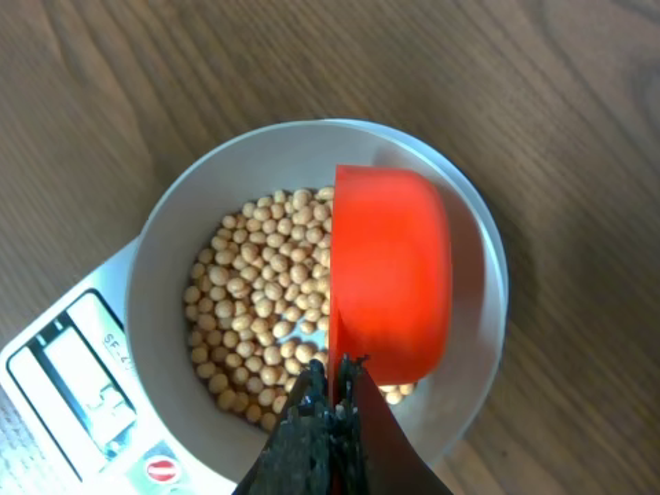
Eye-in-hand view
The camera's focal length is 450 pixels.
Depth estimate for pixel (565, 253), please.

9 inches.

depth of pixel (35, 127)

9 inches.

Give the depth of pixel (85, 358) relative to the camera.

8 inches.

how far away is pixel (519, 358) from the camera in this shot

9 inches.

In three-dimensional space, how far apart are pixel (645, 220) and pixel (519, 358)?

4 inches.

In this picture, how far from the camera is pixel (640, 468)?

8 inches.

Where along the depth axis is pixel (645, 220), counting from the camera?

9 inches.

depth of pixel (237, 40)

10 inches.

